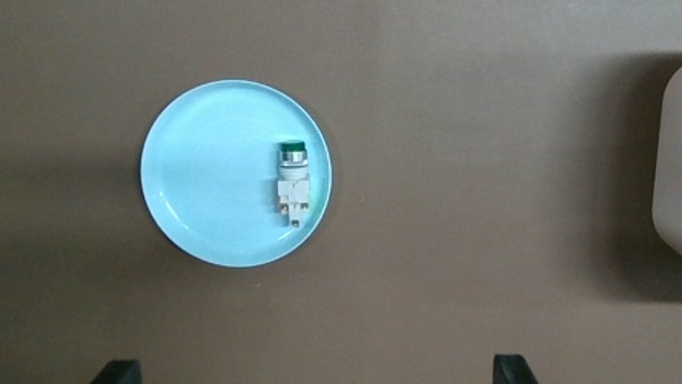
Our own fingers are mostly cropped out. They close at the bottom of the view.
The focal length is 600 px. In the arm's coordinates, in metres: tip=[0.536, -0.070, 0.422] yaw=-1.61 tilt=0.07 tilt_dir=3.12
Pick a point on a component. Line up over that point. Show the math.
Component: at (294, 158)
Spot straight below the gripper: (347, 139)
Gap right in the image ≈ -0.051 m
Gap up in the image ≈ -0.013 m
Image right, in the arm's axes = (cos(yaw), sin(yaw)) = (cos(-1.61), sin(-1.61)) = (-0.039, -0.999)
Image up, in the arm's axes = (-sin(yaw), cos(yaw)) = (0.999, -0.039)
Move = gap right · image right + gap up · image up = -0.051 · (-0.039, -0.999) + (-0.013) · (0.999, -0.039) = (-0.011, 0.051) m
Goal = tip + move = (0.536, -0.070) + (-0.011, 0.051) = (0.525, -0.019) m
Length of the move = √((-0.011)² + 0.051²) = 0.052 m
Lined up to begin with (within 0.02 m)? 0.052 ≥ 0.02, so no
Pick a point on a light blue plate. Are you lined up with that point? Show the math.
Light blue plate: at (211, 143)
Spot straight below the gripper: (347, 139)
Gap right in the image ≈ -0.134 m
Gap up in the image ≈ 0.000 m
Image right, in the arm's axes = (cos(yaw), sin(yaw)) = (cos(-1.61), sin(-1.61)) = (-0.039, -0.999)
Image up, in the arm's axes = (-sin(yaw), cos(yaw)) = (0.999, -0.039)
Move = gap right · image right + gap up · image up = -0.134 · (-0.039, -0.999) + 0.000 · (0.999, -0.039) = (0.005, 0.134) m
Goal = tip + move = (0.536, -0.070) + (0.005, 0.134) = (0.541, 0.064) m
Length of the move = √(0.005² + 0.134²) = 0.134 m
Lined up (within 0.02 m)? 0.134 ≥ 0.02, so no
